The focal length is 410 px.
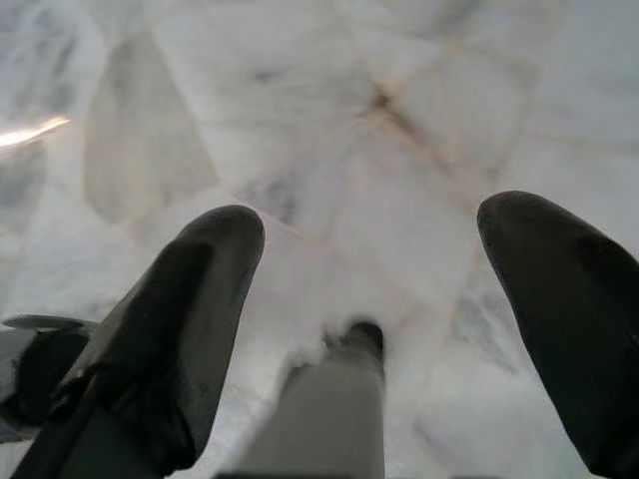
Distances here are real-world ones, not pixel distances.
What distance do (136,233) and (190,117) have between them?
0.789ft

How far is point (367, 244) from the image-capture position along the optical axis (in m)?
0.651

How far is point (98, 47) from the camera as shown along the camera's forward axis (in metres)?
0.829

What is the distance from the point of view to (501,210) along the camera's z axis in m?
0.093

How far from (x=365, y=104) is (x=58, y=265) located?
0.654 meters

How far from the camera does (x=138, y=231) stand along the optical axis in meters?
0.735

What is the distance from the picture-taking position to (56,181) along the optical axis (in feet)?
2.633

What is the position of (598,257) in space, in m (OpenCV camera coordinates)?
(0.047, 0.003, 0.068)

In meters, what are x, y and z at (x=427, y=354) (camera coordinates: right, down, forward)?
(0.168, 0.181, 0.621)

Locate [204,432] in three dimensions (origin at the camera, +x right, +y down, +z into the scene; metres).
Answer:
(-0.018, 0.031, 0.064)

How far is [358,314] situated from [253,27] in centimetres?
60.1

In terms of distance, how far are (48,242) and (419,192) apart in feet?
2.334

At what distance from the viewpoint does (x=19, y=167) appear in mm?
823

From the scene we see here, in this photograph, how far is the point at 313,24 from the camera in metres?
0.767

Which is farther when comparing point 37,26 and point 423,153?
point 37,26

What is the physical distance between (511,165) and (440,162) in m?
0.110

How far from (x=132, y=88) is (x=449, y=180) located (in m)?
0.644

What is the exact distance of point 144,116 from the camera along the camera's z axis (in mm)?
788

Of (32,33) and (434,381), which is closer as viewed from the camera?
(434,381)

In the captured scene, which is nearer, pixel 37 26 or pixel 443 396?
pixel 443 396

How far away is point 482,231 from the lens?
0.335 ft
